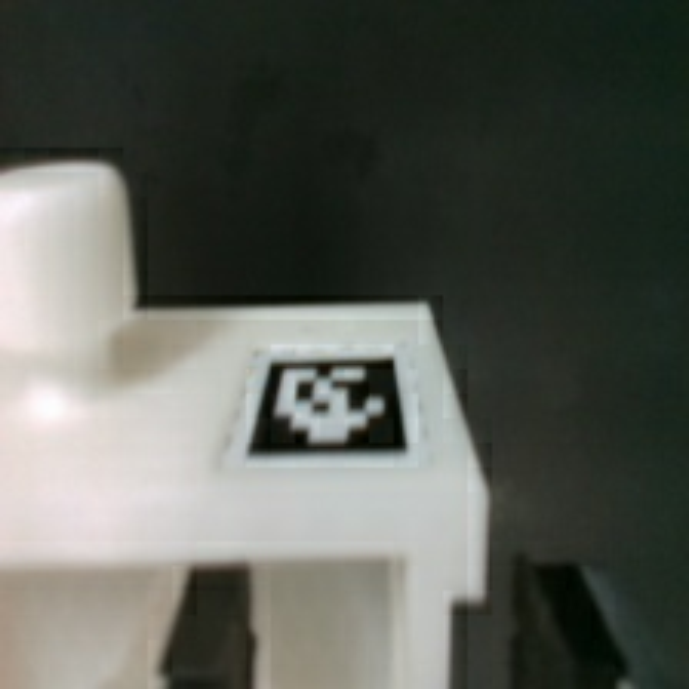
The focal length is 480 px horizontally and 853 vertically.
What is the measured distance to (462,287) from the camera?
14.3 cm

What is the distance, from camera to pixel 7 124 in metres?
0.13

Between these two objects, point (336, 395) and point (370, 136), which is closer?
point (336, 395)

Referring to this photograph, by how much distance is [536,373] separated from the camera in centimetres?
14.8

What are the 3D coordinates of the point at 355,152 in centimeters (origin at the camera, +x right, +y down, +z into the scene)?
(0.2, -2.9, 13.5)

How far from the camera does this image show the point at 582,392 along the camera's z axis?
0.15 meters

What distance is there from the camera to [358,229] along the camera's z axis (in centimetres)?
14.0

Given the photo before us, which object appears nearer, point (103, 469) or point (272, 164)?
point (103, 469)

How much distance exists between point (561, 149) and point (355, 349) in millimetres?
85

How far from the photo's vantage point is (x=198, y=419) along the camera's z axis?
0.215ft

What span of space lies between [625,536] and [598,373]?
3.6 cm

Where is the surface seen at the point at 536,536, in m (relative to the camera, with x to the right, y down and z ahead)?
(0.062, 0.037, 0.160)

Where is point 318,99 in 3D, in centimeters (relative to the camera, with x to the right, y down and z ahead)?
(-0.8, -3.7, 13.2)

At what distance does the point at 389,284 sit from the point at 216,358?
0.240ft

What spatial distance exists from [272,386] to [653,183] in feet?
0.39

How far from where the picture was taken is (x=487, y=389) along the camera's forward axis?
0.491ft

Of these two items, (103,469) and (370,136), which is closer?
(103,469)

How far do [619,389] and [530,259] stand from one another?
0.125 ft

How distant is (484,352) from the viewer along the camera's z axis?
14.7 cm

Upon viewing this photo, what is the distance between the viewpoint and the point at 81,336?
0.06 m

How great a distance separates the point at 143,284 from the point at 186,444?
0.09 m
